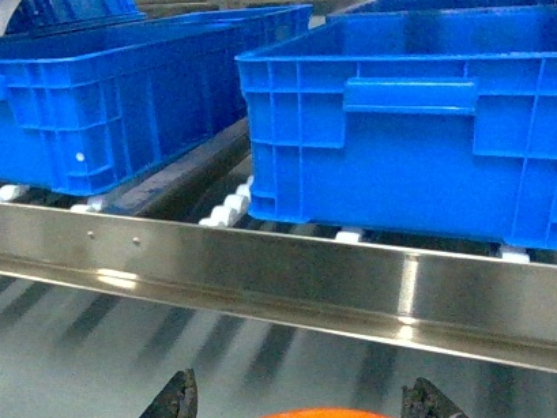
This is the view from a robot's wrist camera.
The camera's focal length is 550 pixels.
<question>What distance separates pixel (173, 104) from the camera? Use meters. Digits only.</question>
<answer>0.800</answer>
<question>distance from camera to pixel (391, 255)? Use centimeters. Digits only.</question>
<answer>47.5</answer>
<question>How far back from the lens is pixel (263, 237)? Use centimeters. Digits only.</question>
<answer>50.4</answer>
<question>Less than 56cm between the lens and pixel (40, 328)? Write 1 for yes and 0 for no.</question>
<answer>0</answer>
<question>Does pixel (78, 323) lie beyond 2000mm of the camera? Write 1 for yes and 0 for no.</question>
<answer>0</answer>
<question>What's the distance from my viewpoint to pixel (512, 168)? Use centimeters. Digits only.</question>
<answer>48.5</answer>
